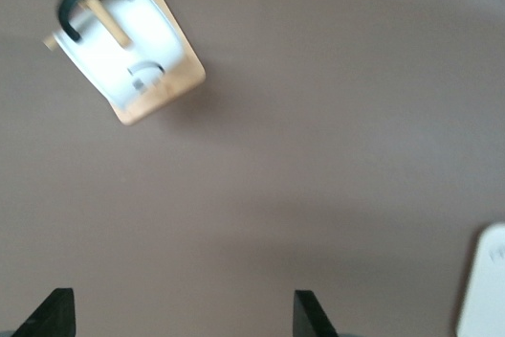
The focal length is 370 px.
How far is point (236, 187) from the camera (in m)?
0.619
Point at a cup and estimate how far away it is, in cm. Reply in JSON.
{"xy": [119, 70], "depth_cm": 32.8}
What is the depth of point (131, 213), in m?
0.627
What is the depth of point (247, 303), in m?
0.628
